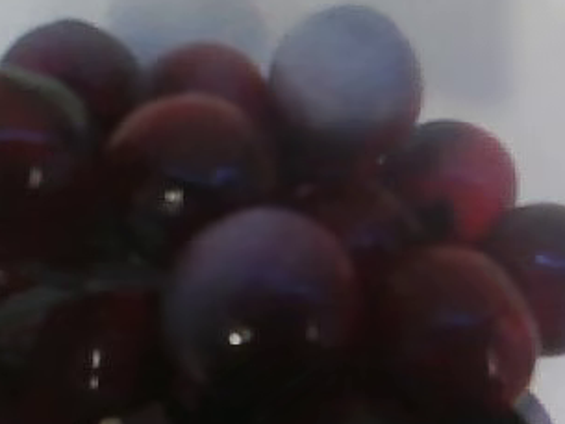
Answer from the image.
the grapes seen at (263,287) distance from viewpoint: 0.08 m
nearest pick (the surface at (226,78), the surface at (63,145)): The surface at (63,145)
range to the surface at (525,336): 0.09 m
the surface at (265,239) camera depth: 0.08 m
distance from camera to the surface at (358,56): 0.10 m
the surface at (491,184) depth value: 0.11 m
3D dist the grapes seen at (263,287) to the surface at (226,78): 0.04 m
